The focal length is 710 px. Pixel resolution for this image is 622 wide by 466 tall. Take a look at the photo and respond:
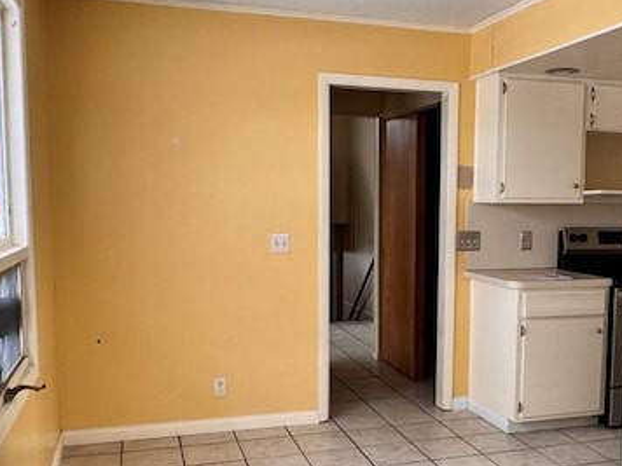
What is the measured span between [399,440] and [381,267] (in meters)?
2.10

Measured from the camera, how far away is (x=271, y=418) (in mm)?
4143

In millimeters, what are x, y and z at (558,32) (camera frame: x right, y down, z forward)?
(1175, -955, 3327)

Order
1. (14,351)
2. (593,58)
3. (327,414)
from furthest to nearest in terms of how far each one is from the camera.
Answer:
1. (327,414)
2. (593,58)
3. (14,351)

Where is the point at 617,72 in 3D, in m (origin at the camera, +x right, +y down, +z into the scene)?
(1.75, -0.92, 3.96)

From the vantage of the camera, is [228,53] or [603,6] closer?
[603,6]

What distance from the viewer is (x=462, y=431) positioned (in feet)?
13.2

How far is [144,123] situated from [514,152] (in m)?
2.07

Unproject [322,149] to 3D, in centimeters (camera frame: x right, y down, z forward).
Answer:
(7, -48, 413)

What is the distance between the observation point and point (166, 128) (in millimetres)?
3949

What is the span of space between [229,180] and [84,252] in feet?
2.77

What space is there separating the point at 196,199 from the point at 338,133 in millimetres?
4538

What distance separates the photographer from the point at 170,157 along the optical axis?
396 cm

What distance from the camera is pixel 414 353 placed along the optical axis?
5217mm

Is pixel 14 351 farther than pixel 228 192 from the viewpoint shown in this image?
No

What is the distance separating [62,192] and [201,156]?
28.8 inches

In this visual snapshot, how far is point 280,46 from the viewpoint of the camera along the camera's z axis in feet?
13.3

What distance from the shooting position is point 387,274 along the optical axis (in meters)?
5.68

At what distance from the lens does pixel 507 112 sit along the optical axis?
4052mm

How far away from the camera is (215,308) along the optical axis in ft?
13.3

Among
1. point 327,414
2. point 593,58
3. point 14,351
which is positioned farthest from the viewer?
point 327,414

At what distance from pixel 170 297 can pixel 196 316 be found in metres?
0.18
